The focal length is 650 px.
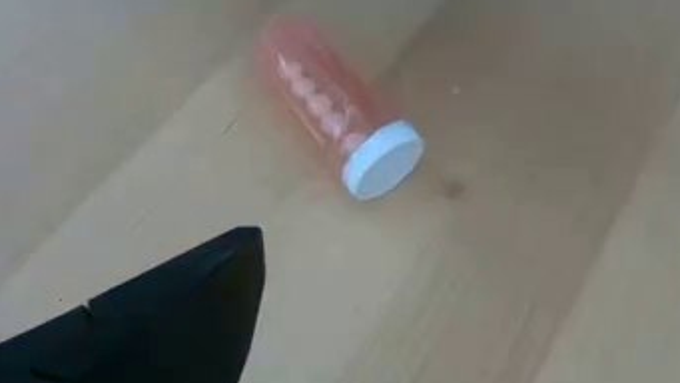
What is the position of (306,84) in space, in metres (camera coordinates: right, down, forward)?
(-0.011, -0.037, 0.224)

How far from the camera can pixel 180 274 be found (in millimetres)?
90

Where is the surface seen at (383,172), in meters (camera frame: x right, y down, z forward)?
(0.014, -0.006, 0.199)

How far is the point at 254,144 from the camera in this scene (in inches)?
8.48

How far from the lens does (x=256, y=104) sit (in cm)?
22.2

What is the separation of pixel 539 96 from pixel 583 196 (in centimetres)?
4.1

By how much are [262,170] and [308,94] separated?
0.03 meters

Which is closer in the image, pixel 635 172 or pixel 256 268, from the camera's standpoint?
pixel 256 268

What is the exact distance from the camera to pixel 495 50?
232 millimetres

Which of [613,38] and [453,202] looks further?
[613,38]

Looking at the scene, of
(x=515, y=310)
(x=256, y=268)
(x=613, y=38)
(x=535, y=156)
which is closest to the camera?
(x=256, y=268)

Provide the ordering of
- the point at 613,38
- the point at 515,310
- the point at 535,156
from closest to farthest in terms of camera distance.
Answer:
the point at 515,310 → the point at 535,156 → the point at 613,38

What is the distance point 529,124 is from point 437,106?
33mm

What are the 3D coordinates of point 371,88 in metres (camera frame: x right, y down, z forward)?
(0.012, -0.036, 0.225)

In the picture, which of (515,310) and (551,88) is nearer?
(515,310)

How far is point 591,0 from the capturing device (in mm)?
243

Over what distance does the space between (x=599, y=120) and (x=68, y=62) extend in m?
0.18

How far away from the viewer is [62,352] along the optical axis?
7.0 centimetres

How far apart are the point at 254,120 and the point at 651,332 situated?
0.467 ft

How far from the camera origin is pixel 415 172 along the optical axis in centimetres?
21.0

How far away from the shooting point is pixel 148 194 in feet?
0.68

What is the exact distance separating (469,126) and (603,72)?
58 mm

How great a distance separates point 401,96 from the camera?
0.732 feet
